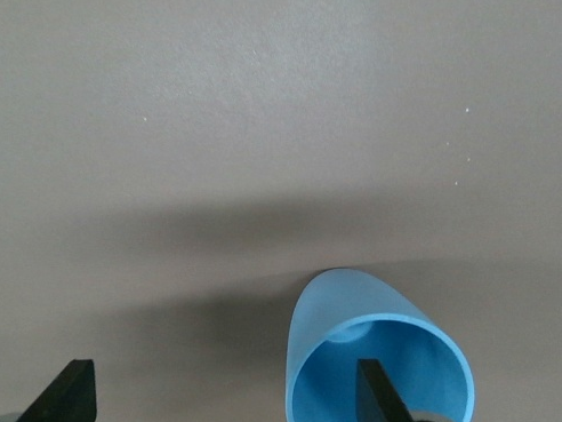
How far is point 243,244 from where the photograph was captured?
268mm

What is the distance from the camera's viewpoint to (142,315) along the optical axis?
27.4 cm

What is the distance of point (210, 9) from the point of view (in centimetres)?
24.0

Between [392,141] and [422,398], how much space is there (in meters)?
0.137

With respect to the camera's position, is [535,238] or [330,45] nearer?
[330,45]

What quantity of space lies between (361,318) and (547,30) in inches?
7.77

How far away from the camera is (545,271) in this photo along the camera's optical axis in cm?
28.1

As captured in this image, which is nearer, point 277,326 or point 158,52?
point 158,52

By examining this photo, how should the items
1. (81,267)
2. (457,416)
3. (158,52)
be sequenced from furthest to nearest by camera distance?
(81,267)
(158,52)
(457,416)

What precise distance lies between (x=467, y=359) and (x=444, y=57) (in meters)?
0.187

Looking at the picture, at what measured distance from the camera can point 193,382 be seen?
0.284 m

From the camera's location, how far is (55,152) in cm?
25.1

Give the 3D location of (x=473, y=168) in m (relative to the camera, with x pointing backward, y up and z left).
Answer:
(-0.266, 0.025, -0.113)

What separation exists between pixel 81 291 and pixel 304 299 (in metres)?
0.138

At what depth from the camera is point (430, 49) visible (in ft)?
0.822

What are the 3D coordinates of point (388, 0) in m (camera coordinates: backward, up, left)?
(-0.244, 0.116, -0.059)

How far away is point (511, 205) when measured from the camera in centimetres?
27.1

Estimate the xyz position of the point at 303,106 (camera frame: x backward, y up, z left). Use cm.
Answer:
(-25.3, 6.0, -1.3)

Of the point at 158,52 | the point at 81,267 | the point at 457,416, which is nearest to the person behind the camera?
the point at 457,416

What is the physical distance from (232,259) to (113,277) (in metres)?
0.074

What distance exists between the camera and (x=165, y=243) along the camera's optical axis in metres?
0.265

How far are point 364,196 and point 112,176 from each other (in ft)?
0.491

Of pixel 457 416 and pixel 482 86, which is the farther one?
pixel 482 86
